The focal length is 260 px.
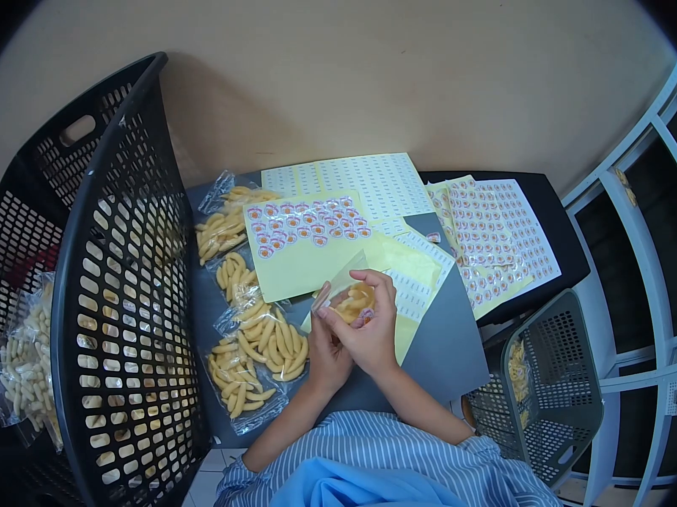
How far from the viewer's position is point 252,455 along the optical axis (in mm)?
261

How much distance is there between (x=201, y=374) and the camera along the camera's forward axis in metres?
0.32

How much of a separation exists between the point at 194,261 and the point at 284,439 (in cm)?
32.5

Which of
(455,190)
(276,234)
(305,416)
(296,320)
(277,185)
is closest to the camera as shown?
(305,416)

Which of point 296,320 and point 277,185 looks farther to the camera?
point 277,185

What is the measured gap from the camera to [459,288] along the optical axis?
424 millimetres

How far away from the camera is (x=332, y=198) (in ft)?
1.53

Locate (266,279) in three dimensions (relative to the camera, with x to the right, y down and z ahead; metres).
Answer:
(-0.106, 0.038, 0.376)

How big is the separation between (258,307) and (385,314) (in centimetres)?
18.6

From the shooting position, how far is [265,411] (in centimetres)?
32.3

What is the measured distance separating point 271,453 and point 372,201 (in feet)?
1.48

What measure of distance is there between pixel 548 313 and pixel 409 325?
72.1cm

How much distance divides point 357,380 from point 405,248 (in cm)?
23.9

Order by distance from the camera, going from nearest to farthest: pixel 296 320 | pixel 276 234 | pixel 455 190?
pixel 296 320 < pixel 276 234 < pixel 455 190

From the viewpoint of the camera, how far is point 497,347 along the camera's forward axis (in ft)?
1.96

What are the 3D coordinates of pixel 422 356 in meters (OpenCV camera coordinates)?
(0.134, 0.162, 0.377)

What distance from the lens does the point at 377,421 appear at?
0.28 m

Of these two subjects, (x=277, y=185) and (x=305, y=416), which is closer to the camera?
(x=305, y=416)

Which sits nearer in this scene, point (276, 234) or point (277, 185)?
point (276, 234)

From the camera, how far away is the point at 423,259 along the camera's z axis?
1.449 ft

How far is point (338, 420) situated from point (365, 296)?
0.18 m

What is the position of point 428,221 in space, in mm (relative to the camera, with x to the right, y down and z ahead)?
(173, -64, 478)

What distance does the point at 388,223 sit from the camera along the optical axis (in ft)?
1.53
